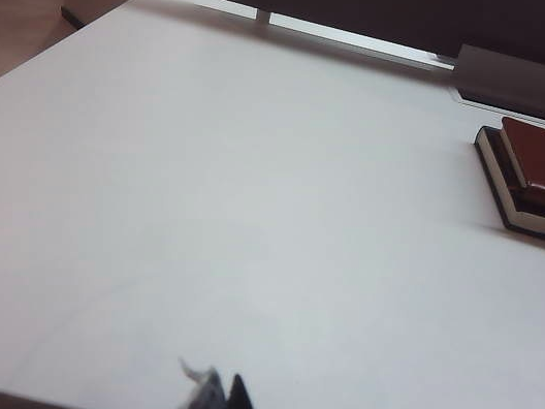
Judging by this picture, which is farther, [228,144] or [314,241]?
[228,144]

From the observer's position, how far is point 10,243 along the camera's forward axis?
27.6 centimetres

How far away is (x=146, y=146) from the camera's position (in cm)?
39.4

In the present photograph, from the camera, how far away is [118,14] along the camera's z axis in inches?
25.34

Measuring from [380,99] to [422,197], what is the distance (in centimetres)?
22.1

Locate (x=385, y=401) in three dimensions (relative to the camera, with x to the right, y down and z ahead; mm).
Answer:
(59, 103, 246)

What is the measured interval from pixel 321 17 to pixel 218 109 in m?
0.36

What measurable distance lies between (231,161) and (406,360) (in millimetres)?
216

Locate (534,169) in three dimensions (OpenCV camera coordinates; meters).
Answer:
(0.232, -0.031, 0.419)

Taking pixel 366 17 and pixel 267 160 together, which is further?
pixel 366 17

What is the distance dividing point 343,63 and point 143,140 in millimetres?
392

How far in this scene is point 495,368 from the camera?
0.28m

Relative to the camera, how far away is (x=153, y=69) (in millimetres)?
523

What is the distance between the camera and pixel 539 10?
0.70 m

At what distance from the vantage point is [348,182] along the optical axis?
0.42m

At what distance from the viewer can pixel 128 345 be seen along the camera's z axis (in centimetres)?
23.9

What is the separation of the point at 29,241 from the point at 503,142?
17.42 inches

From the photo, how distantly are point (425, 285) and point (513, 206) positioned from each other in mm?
145

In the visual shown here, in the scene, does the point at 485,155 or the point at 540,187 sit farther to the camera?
the point at 485,155

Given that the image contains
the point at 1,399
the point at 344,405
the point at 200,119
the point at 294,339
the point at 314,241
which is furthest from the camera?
the point at 200,119

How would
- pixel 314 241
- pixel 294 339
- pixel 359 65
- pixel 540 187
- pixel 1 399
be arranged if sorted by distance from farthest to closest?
pixel 359 65 > pixel 540 187 > pixel 314 241 > pixel 294 339 > pixel 1 399

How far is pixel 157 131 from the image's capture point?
41.7cm

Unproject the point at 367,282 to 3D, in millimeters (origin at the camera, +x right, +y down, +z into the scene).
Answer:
(65, 53, 318)
